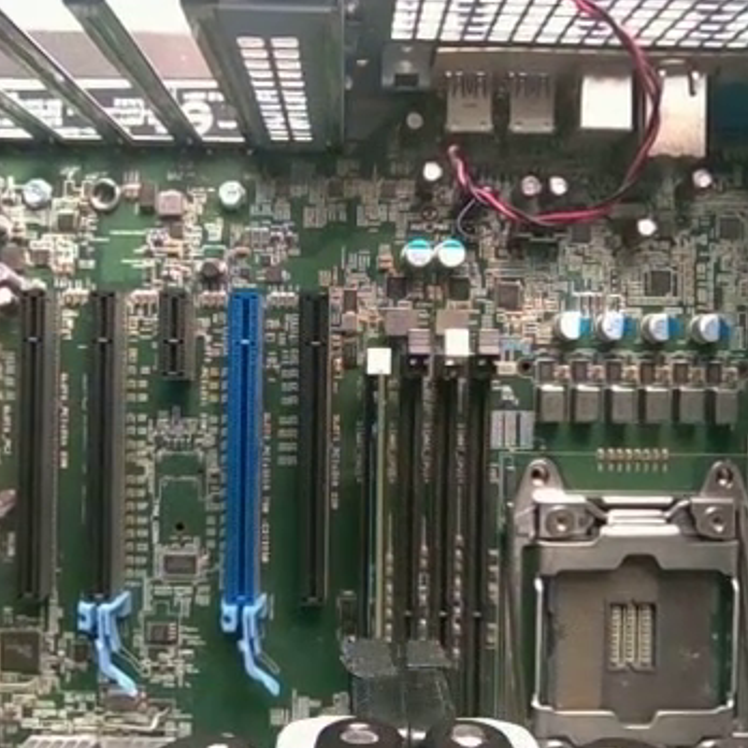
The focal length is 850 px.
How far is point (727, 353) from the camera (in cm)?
25.8
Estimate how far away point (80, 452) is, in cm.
25.6
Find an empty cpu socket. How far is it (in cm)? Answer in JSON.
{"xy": [633, 628], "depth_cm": 25.5}
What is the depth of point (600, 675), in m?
0.254
